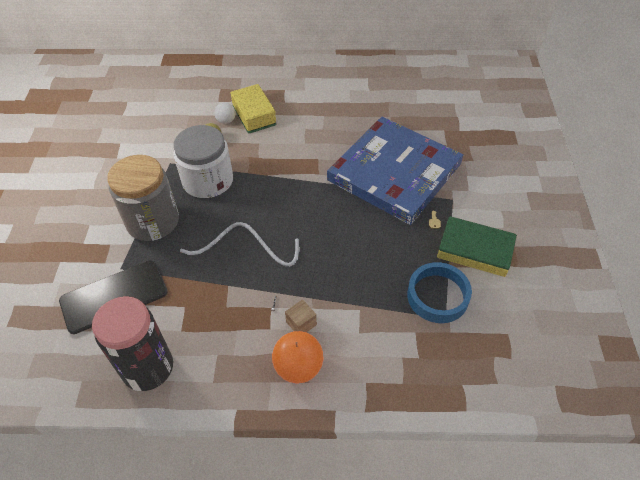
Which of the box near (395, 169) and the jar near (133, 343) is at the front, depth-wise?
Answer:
jar
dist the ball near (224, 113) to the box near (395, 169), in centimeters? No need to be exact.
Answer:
34
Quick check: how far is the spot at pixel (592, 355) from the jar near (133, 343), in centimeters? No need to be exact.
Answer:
62
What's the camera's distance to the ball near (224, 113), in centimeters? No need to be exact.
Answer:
108
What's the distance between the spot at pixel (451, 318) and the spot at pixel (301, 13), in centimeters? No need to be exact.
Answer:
71
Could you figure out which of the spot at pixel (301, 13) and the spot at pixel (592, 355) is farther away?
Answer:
spot at pixel (301, 13)
